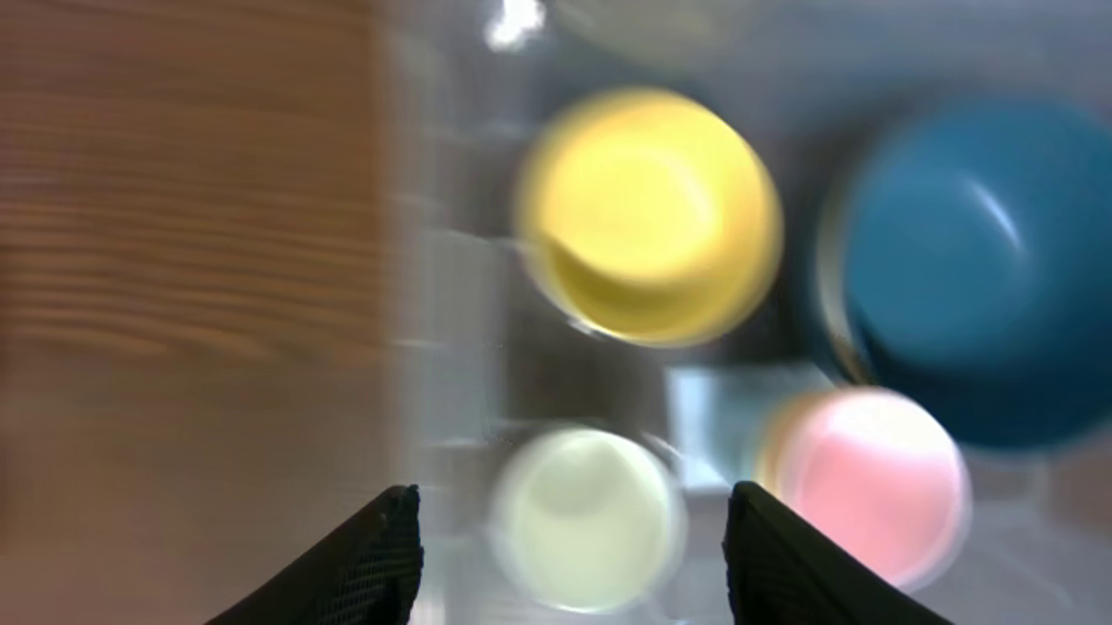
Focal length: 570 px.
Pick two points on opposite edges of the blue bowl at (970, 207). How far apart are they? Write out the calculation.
Real size ≈ 16.5 cm
Edge pixels: (966, 101), (966, 441)
Size in the image = 441 − 101 = 340 px
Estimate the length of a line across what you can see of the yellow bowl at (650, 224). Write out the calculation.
Real size ≈ 12.0 cm
Edge pixels: (595, 329), (705, 110)
Size in the image = √((705 − 595)² + (329 − 110)²) = 245 px
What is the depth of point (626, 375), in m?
0.340
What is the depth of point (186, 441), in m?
0.319
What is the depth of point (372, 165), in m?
0.332
